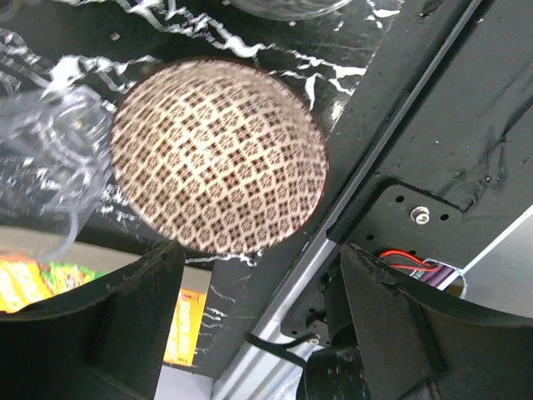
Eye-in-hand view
Looking at the beige lattice-patterned bowl, how wide is it? Answer: 113 millimeters.
Estimate the camera's range to the beige lattice-patterned bowl. Answer: 223 millimeters.
